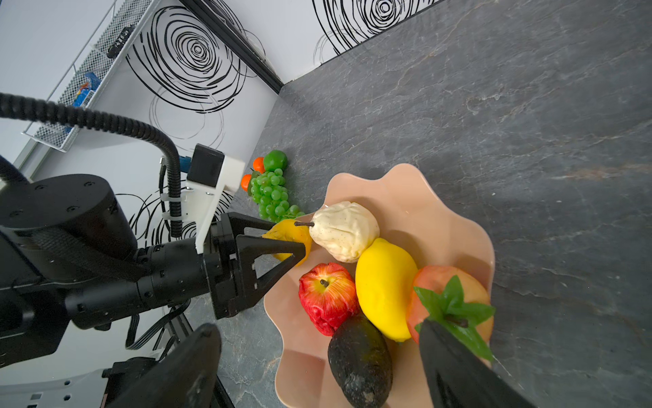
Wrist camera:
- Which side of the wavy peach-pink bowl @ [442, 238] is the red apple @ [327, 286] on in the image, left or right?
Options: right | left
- left
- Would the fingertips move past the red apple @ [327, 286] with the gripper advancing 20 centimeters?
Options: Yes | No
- Yes
